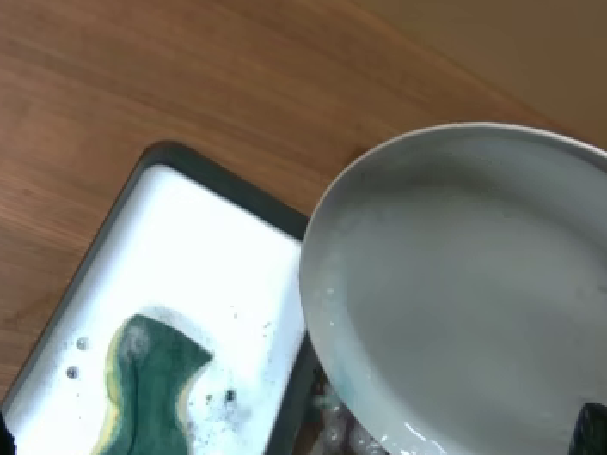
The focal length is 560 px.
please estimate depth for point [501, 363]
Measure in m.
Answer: 0.237 metres.
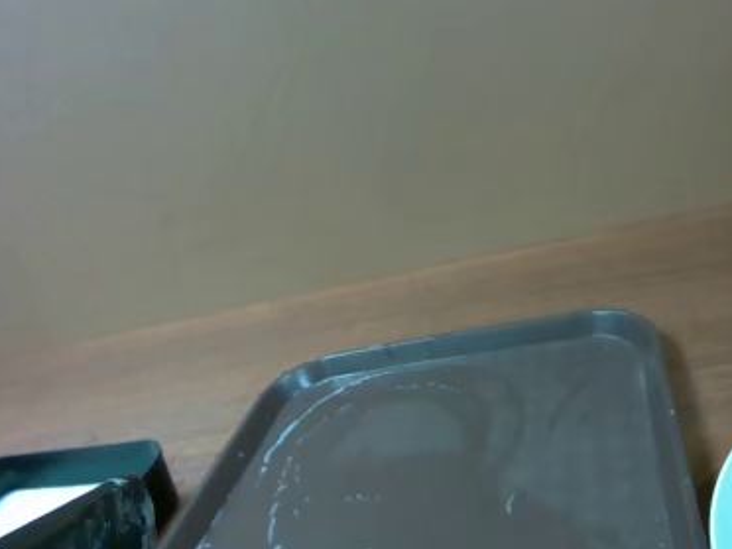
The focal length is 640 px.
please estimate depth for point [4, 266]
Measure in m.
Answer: 0.818 metres.
